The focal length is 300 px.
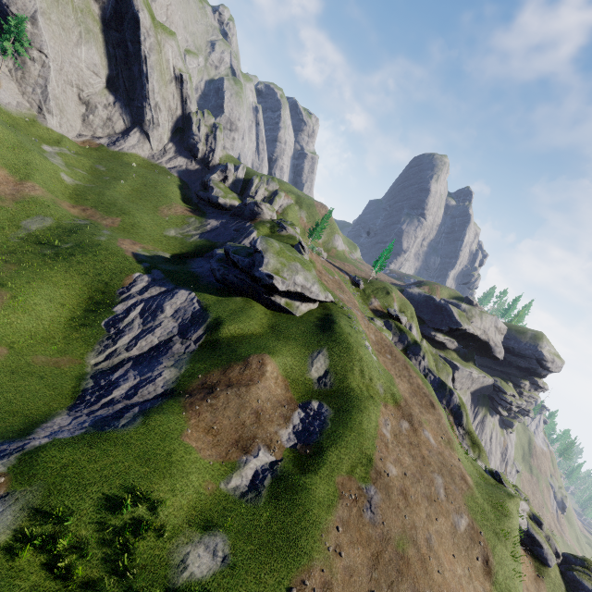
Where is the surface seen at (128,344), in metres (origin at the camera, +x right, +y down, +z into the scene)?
(-16.21, 4.69, 28.58)

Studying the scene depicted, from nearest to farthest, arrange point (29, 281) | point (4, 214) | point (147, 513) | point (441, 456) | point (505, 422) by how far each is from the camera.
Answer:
point (147, 513)
point (441, 456)
point (29, 281)
point (4, 214)
point (505, 422)

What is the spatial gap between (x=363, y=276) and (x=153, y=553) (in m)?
60.6

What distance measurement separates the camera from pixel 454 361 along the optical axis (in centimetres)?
6600

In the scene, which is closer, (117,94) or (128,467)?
(128,467)

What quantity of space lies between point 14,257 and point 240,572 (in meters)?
36.7

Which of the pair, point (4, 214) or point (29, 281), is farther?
point (4, 214)

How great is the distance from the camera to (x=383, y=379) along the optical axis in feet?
106

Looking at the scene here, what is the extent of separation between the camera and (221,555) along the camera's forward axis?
14.1m

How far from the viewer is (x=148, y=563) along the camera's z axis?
512 inches

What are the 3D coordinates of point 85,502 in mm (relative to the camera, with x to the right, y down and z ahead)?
(-9731, 9560, 13688)

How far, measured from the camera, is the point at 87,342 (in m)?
27.9

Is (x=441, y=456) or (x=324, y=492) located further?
(x=441, y=456)

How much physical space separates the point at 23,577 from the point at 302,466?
1403 centimetres

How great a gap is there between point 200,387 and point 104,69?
74.0 m

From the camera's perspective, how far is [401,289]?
7400cm

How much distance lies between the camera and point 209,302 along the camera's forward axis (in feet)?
109

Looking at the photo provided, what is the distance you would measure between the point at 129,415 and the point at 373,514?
55.4 ft

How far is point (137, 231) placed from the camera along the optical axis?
150 feet

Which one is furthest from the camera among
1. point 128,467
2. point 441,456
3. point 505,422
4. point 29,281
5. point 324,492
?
point 505,422

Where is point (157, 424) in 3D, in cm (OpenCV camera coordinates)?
(-883, 818, 1891)

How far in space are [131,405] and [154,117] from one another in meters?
65.9

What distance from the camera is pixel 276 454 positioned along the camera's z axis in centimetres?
2077
